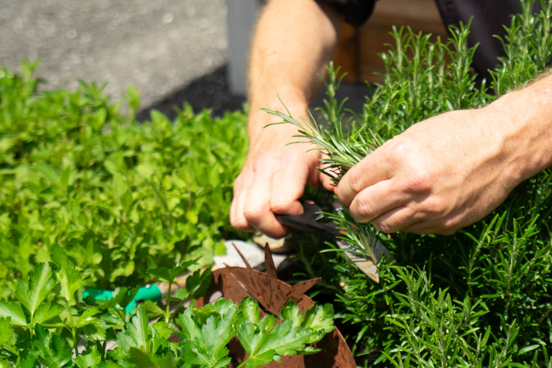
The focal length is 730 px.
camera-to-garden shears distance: 56.6 cm
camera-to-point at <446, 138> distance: 48.6 cm
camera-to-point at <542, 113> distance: 48.9 cm
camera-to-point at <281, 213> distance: 58.9 cm
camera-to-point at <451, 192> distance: 48.2 cm
